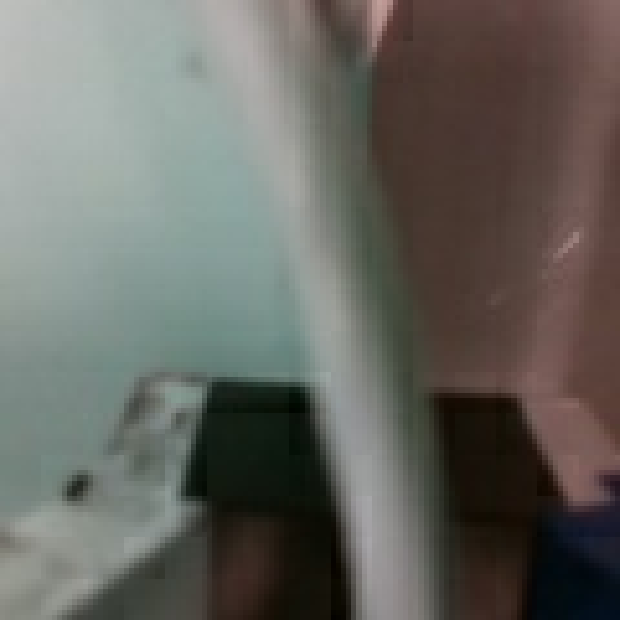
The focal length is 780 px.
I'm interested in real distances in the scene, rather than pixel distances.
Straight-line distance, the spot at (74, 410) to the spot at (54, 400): 0.4 centimetres.
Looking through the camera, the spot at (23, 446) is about 12.4 centimetres away.
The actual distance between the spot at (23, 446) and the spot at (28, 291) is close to 2.6 centimetres.
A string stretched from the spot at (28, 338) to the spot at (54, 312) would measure 0.6 centimetres.
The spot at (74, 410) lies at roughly 12.0 centimetres from the camera.
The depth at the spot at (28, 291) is 11.5 centimetres.
